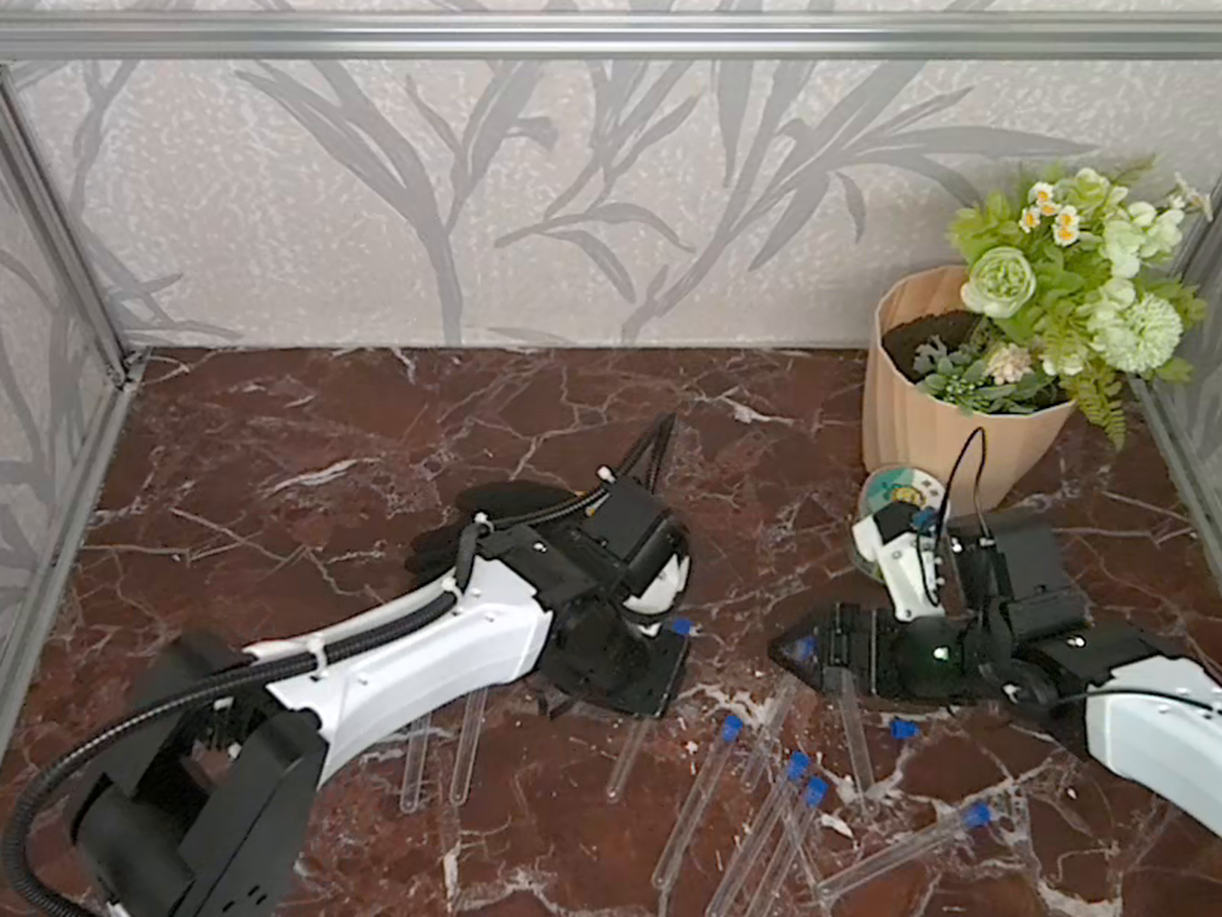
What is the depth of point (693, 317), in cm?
124.0
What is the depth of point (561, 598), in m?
0.630
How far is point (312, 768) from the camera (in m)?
0.471
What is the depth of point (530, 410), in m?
1.188
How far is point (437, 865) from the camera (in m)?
0.869
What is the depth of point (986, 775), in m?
0.921
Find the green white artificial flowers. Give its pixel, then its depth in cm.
(1054, 324), 88.2 cm
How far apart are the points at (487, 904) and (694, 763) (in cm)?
20.4
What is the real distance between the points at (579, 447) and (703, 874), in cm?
45.5
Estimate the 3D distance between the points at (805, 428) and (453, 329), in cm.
41.5
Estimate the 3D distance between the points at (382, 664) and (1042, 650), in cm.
38.8
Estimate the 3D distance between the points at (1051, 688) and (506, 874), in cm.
45.2
